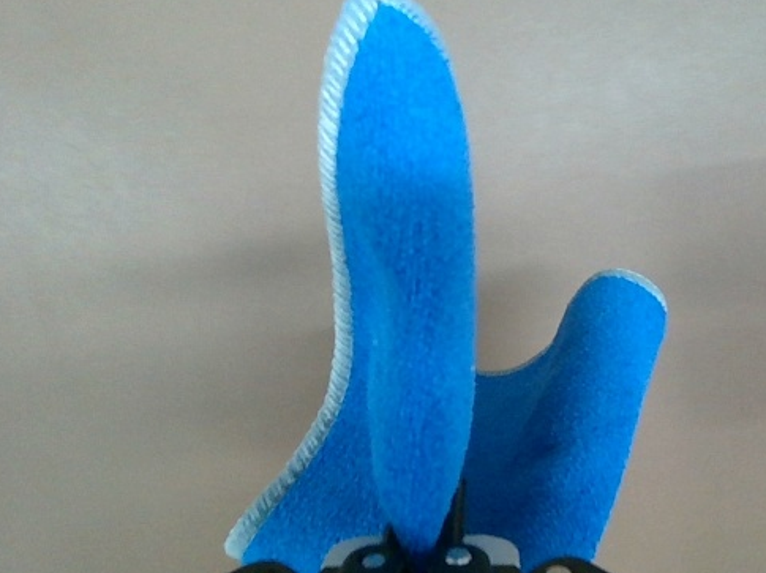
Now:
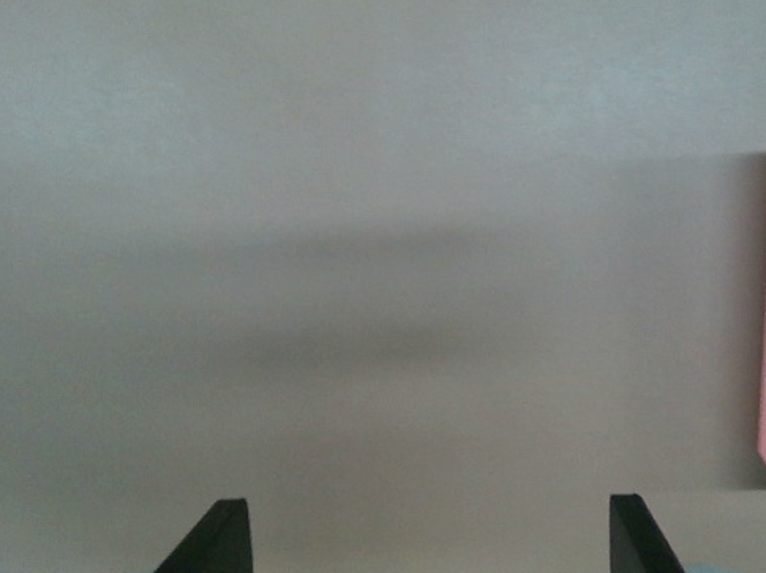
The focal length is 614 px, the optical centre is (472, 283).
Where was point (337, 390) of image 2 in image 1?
hidden
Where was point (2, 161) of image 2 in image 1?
out of view
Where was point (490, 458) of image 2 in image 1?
hidden
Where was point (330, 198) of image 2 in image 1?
[289, 255]
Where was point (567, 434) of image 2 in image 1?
[616, 520]
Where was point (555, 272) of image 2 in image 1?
hidden
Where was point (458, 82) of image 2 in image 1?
hidden
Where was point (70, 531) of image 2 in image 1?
out of view
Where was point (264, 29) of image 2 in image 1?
[182, 47]
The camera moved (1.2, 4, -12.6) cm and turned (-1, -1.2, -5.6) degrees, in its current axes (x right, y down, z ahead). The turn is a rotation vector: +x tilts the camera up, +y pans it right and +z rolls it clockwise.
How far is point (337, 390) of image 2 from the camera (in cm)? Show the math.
Match in image 1: hidden, so can't triangulate
Estimated depth ≈ 62.3 cm
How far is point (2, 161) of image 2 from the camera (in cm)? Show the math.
Match in image 1: out of view, so can't triangulate
Estimated depth ≈ 59.5 cm
